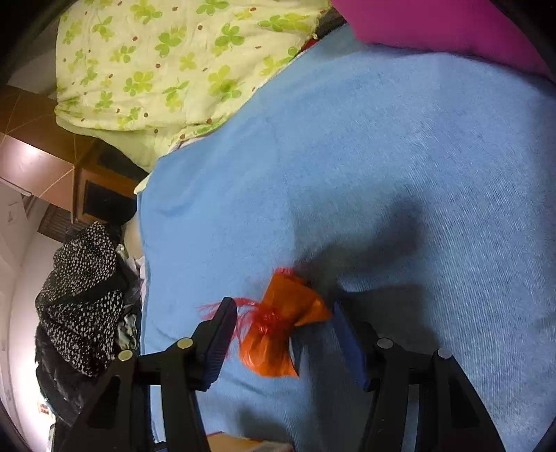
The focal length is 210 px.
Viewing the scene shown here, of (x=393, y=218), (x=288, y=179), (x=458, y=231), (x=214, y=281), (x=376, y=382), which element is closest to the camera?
(x=376, y=382)

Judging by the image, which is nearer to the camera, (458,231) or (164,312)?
(458,231)

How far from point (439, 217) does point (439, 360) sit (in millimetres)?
74

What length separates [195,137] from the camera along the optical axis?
1.572 feet

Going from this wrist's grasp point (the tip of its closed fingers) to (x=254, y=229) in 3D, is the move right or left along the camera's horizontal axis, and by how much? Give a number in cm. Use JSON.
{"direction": "left", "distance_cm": 2.7}

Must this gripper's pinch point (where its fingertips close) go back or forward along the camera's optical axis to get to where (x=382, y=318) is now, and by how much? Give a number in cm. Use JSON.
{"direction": "back", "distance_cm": 2.8}

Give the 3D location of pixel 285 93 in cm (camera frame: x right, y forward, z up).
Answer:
(0.7, 27.2, 23.7)

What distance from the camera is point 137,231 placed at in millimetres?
680

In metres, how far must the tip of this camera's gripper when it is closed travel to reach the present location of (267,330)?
0.019

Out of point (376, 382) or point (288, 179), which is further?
point (288, 179)

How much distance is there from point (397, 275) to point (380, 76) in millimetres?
195

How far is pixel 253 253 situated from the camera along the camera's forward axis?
19.8 cm

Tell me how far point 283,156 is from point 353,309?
0.550 feet

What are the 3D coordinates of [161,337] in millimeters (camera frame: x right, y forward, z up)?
(-233, 341, -176)

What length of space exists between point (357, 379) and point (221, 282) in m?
0.182

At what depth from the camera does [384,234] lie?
11.4 centimetres

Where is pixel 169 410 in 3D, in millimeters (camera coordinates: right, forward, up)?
(-34, 43, -49)

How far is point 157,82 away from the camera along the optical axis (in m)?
0.487

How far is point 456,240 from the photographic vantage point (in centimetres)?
8.4

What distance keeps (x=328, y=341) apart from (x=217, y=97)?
651 mm

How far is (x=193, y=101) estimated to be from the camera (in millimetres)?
493

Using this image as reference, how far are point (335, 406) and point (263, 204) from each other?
0.598 ft

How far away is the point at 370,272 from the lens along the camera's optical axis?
0.114 meters

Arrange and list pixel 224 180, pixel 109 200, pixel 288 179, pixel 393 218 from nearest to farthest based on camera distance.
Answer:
1. pixel 393 218
2. pixel 288 179
3. pixel 224 180
4. pixel 109 200

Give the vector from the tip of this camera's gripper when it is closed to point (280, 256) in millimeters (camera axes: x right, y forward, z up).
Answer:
(-2, 42, 28)

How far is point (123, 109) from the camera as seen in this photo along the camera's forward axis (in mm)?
506

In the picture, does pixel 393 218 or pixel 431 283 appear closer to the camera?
pixel 431 283
